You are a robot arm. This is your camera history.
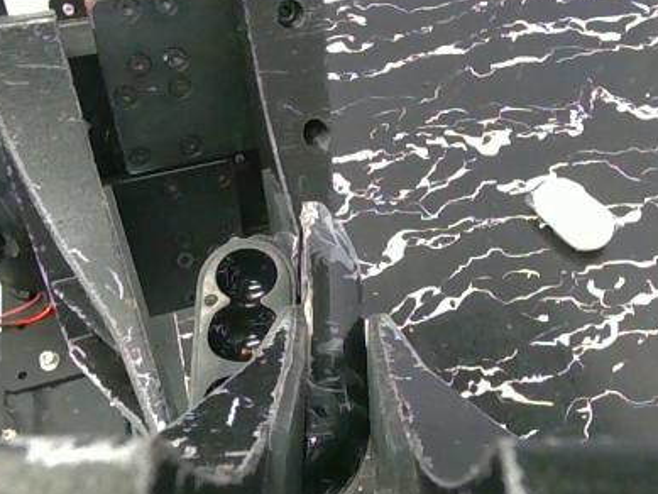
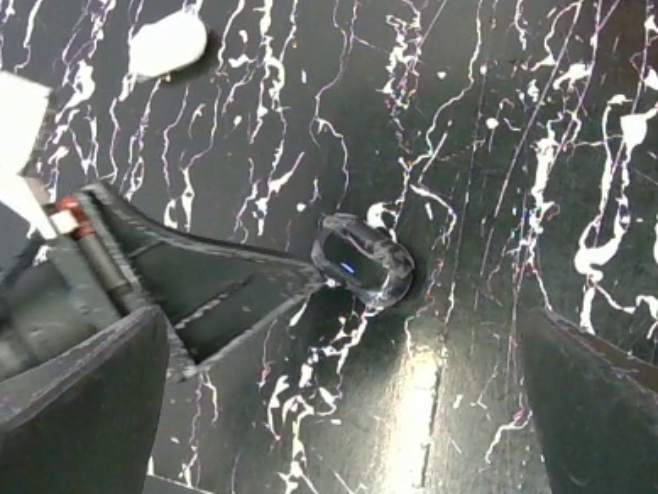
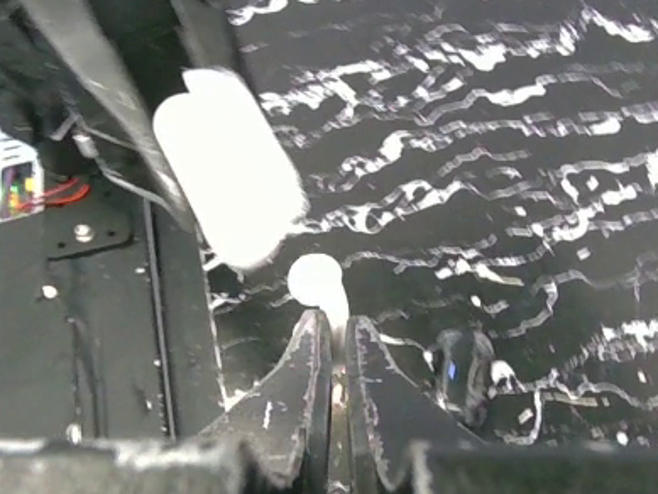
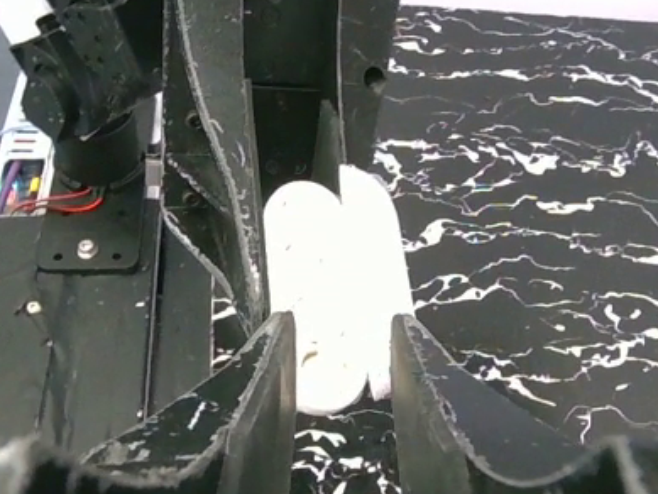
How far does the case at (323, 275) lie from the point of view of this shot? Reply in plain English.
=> Relative to the camera, the case at (323, 275) sits at a depth of 180 millimetres.
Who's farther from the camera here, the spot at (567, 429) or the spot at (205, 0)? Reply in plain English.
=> Of the spot at (567, 429) and the spot at (205, 0), the one with the larger depth is the spot at (567, 429).
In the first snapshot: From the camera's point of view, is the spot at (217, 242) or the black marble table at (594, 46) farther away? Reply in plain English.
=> Of the black marble table at (594, 46) and the spot at (217, 242), the more remote from the camera is the black marble table at (594, 46).
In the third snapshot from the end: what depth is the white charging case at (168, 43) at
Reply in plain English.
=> The picture puts the white charging case at (168, 43) at a depth of 509 millimetres.
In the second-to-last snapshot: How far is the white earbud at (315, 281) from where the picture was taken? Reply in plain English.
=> The camera sees the white earbud at (315, 281) at a depth of 155 millimetres.
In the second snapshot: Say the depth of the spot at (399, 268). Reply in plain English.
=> The z-distance from the camera to the spot at (399, 268) is 384 millimetres.
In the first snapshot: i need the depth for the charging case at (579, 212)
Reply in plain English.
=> The camera depth at the charging case at (579, 212) is 503 millimetres.
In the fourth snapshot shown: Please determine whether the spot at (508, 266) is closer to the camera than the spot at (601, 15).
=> Yes.
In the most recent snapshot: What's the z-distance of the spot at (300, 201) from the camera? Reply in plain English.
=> From the lens, the spot at (300, 201) is about 190 millimetres away.
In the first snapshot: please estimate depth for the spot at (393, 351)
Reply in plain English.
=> The spot at (393, 351) appears at a camera distance of 115 millimetres.
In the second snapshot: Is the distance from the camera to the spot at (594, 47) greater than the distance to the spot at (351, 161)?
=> No.
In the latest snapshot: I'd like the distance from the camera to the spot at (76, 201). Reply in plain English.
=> The spot at (76, 201) is at a depth of 500 millimetres.
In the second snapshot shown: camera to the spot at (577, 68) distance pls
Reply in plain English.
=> The spot at (577, 68) is at a depth of 380 millimetres.
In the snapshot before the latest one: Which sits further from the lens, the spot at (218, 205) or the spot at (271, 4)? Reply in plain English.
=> Measured from the camera, the farther of the spot at (271, 4) and the spot at (218, 205) is the spot at (271, 4).
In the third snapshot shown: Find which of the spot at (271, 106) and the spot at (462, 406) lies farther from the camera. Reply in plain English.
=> Of the spot at (271, 106) and the spot at (462, 406), the more remote from the camera is the spot at (271, 106).
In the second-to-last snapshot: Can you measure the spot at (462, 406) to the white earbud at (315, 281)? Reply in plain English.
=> The distance separating the spot at (462, 406) and the white earbud at (315, 281) is roughly 307 millimetres.
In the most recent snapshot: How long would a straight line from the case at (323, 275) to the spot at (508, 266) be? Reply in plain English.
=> Between the case at (323, 275) and the spot at (508, 266), the distance is 375 millimetres.
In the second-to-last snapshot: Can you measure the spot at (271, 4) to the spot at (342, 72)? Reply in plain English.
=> The actual distance between the spot at (271, 4) and the spot at (342, 72) is close to 122 millimetres.
